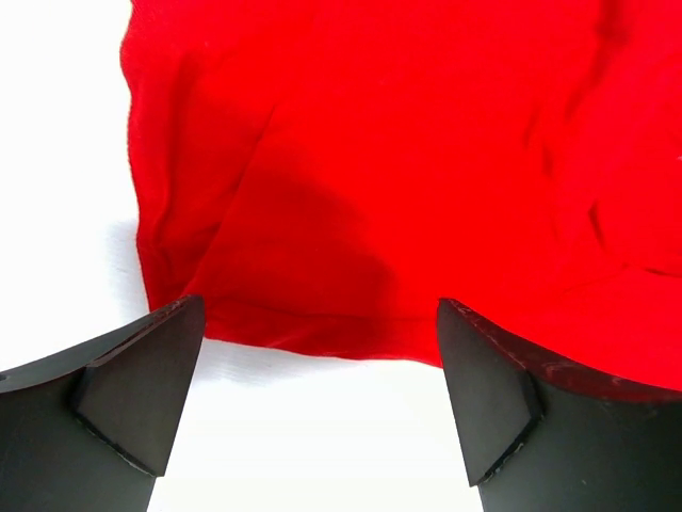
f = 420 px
Quick check: how far is the surface at x=395, y=313 from the surface at x=104, y=285 (cm)? Number only. -> 13.4
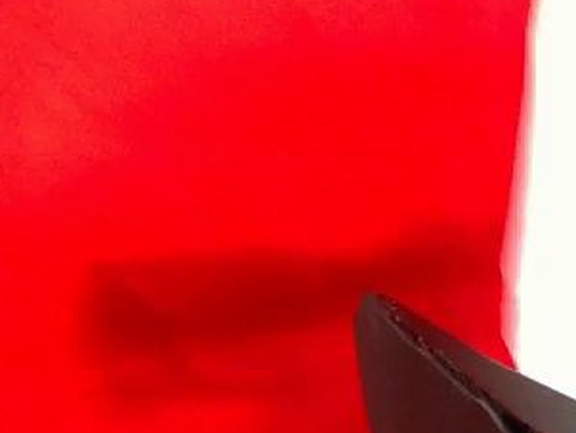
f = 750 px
Quick check: how far is the surface at x=422, y=176 from the surface at x=569, y=39 (cm)? Number only. -> 4.8
